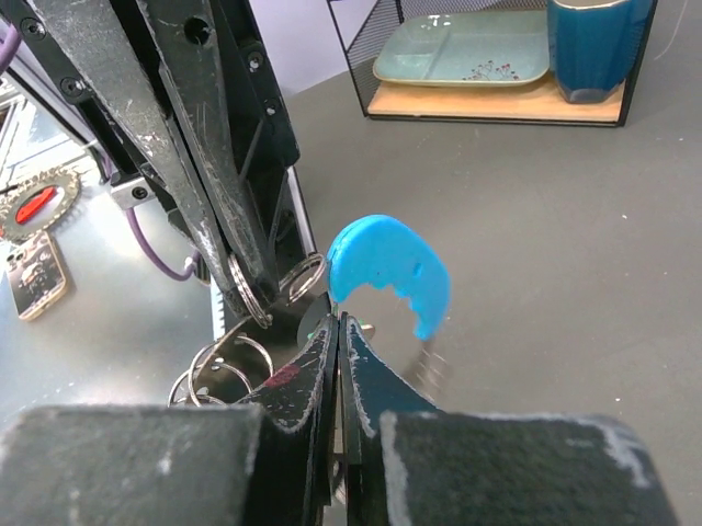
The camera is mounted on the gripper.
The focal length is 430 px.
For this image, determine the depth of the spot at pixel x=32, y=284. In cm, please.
58.1
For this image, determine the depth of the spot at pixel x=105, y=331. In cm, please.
50.9
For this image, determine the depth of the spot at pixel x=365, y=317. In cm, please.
41.8
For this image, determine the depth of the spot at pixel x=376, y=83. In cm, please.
57.5
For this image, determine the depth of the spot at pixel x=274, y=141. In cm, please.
17.5
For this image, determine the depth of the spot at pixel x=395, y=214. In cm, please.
47.2
